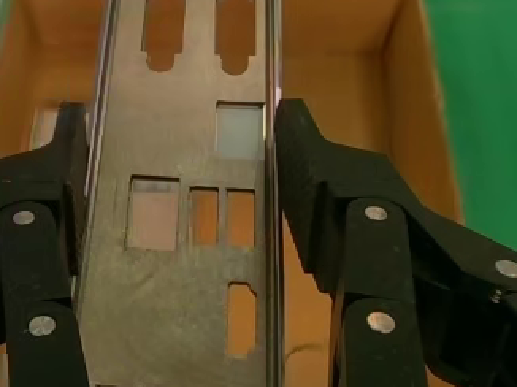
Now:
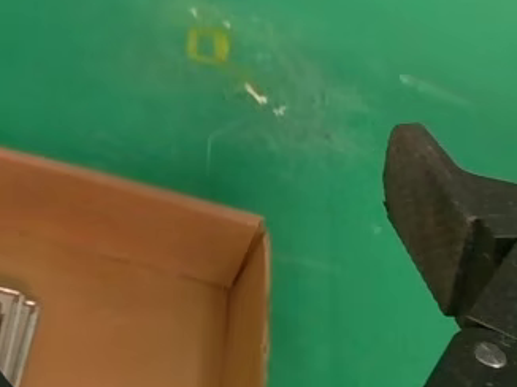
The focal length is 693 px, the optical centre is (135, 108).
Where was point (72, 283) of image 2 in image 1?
hidden
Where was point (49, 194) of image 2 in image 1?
out of view
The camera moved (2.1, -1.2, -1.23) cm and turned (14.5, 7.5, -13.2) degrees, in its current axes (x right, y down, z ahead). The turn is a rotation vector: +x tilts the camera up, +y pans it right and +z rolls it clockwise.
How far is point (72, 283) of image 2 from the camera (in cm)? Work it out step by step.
Match in image 1: hidden, so can't triangulate
Depth by eye ~ 35.3 cm
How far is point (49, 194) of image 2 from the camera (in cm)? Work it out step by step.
Match in image 1: out of view, so can't triangulate
Depth by eye ~ 34.7 cm
